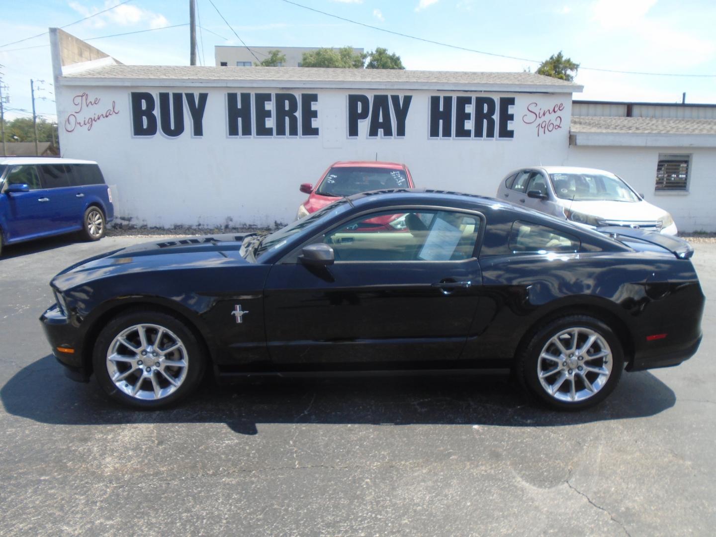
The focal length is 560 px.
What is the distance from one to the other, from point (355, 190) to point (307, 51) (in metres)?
64.8

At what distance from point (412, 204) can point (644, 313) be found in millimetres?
1746

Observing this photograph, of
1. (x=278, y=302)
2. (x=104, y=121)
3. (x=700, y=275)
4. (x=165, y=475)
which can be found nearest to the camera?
(x=165, y=475)

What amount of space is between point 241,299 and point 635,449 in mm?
2631

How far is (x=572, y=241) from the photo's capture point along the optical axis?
3.91 meters

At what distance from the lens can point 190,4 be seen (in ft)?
65.3

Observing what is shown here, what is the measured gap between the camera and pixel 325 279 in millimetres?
3658

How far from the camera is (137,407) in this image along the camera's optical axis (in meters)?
3.78

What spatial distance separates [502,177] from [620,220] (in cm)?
584

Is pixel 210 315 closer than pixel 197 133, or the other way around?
pixel 210 315

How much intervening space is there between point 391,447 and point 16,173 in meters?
8.97

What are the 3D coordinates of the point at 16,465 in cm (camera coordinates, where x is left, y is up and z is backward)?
(193, -111, -313)

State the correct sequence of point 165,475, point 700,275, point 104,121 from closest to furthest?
1. point 165,475
2. point 700,275
3. point 104,121

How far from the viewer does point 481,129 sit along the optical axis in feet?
44.8

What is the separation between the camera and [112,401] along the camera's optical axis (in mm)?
3844

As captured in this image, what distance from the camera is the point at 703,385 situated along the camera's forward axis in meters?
4.40

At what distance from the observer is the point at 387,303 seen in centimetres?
368

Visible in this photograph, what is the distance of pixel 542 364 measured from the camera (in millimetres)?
3840

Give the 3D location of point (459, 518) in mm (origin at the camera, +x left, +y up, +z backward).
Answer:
(-502, -1233, -2746)

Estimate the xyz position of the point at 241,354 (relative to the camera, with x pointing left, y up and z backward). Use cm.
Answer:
(77, -57, -371)

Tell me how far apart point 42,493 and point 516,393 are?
315cm

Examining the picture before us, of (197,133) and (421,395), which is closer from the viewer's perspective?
(421,395)

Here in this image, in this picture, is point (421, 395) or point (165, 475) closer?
point (165, 475)
